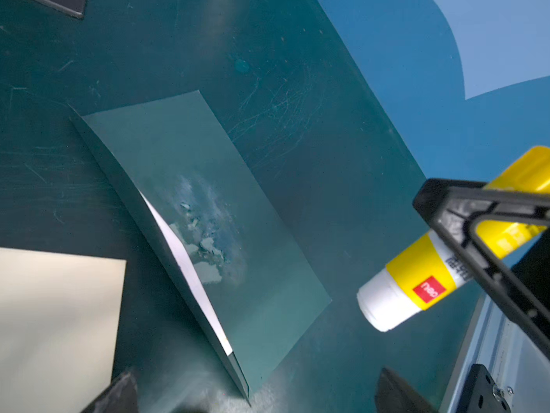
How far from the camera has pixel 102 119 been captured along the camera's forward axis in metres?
0.184

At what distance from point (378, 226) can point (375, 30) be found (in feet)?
0.918

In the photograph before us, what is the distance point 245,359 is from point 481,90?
430 mm

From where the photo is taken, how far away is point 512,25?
341 mm

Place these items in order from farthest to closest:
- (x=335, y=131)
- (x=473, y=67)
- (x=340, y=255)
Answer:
(x=473, y=67) > (x=335, y=131) > (x=340, y=255)

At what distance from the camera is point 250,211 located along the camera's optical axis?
0.225m

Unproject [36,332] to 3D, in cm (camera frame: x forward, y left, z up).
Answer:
(12.5, 12.5, -6.1)

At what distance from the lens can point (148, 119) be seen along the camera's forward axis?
20.3 centimetres

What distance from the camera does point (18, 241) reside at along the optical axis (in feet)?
0.444

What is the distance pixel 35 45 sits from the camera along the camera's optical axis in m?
0.175

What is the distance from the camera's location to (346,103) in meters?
0.372

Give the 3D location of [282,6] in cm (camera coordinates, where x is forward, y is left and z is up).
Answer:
(36.4, -0.8, 24.9)

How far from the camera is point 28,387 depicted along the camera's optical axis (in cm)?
11.7

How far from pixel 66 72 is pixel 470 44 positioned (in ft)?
1.480

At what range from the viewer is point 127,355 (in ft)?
0.473

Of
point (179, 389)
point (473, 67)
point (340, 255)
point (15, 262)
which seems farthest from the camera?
point (473, 67)

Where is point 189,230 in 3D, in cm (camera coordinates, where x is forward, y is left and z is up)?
(19.0, 6.4, -1.7)

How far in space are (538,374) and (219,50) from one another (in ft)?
1.990

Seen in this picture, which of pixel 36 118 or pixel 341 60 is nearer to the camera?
pixel 36 118

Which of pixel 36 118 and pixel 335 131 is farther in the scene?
pixel 335 131

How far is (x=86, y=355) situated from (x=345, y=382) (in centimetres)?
19.4

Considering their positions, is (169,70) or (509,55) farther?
(509,55)

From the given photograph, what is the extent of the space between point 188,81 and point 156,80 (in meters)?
0.028
